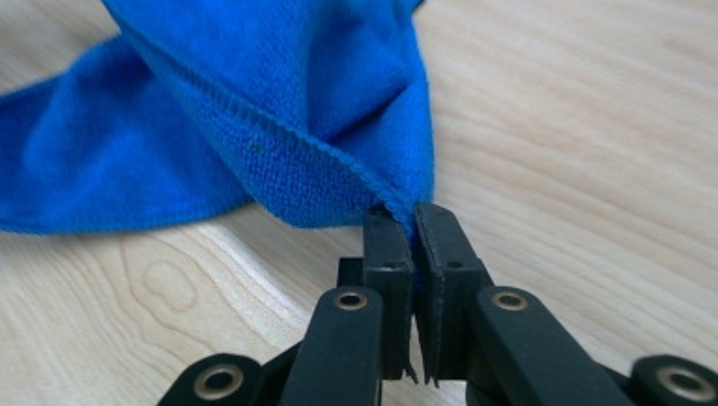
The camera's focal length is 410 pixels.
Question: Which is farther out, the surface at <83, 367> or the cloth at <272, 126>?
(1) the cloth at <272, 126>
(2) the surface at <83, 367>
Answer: (2) the surface at <83, 367>

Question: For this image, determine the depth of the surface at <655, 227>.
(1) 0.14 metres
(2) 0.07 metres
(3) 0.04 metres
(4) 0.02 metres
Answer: (1) 0.14 metres

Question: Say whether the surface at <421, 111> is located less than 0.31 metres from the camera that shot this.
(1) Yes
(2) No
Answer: (1) Yes

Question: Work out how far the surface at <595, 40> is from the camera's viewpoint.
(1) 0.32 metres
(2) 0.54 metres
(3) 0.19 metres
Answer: (3) 0.19 metres

